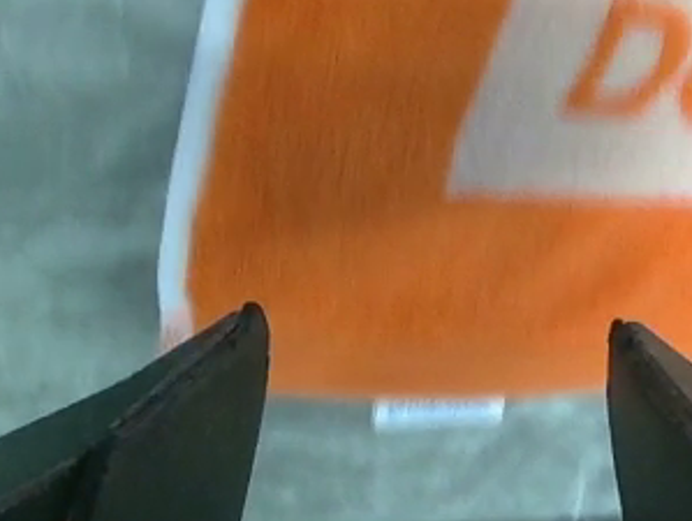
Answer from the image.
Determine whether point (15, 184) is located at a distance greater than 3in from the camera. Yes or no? yes
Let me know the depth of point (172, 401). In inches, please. 4.3in
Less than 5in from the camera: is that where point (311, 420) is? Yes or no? no
